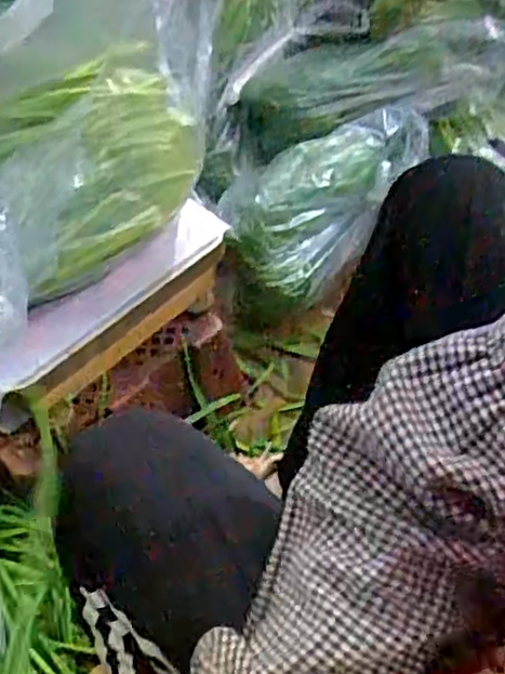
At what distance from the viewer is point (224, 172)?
1.103 meters

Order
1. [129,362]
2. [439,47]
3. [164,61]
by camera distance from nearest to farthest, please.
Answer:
[164,61] → [129,362] → [439,47]

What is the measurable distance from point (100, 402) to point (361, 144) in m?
0.522

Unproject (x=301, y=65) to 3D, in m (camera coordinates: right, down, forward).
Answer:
(0.072, -0.403, 1.116)

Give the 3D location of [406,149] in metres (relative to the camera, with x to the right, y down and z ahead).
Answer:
(0.222, -0.270, 1.079)

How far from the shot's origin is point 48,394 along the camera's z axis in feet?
2.461

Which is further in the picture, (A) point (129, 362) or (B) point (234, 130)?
(B) point (234, 130)

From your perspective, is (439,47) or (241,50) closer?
(439,47)

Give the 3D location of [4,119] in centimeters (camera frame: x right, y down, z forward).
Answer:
(-23.4, -20.4, 70.0)

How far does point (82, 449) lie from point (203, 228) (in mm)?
275

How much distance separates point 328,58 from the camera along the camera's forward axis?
110.4cm

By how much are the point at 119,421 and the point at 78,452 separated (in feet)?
0.184

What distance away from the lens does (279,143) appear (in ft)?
3.615

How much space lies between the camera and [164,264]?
2.568 ft

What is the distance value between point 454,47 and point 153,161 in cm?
53.9

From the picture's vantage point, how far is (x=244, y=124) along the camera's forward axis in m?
1.117

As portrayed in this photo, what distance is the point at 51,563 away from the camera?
759 mm

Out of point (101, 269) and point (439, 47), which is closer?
point (101, 269)

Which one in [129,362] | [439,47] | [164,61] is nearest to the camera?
[164,61]

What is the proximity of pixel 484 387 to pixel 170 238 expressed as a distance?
516mm

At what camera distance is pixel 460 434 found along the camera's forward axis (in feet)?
1.036

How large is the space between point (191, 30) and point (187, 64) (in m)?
0.030

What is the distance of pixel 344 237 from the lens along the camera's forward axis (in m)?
1.046
